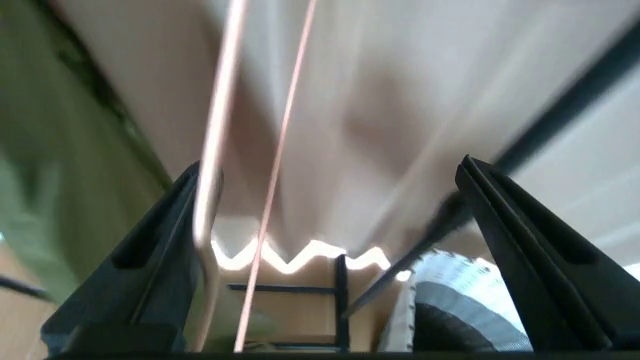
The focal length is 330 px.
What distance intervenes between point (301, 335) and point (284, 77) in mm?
811

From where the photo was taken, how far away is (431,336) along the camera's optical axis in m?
0.920

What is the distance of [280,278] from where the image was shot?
1.051 m

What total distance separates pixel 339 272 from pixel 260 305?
0.896ft

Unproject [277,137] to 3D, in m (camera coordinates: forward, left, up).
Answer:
(0.570, 0.072, 0.077)

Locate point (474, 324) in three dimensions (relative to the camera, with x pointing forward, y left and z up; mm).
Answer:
(861, -411, -377)

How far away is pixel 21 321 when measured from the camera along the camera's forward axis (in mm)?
940

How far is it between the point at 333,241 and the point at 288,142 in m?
0.543

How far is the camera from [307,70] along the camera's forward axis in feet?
1.474

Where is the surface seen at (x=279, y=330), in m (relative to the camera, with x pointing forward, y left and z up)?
(0.987, 0.119, -0.449)

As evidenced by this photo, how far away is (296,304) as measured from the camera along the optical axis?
1023 millimetres

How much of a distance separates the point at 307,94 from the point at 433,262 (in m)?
0.490

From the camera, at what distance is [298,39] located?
405 mm

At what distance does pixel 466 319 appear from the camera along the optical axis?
870 mm

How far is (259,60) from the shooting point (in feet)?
1.392

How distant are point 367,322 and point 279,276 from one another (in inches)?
12.30

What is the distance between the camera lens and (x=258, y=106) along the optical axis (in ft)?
1.641
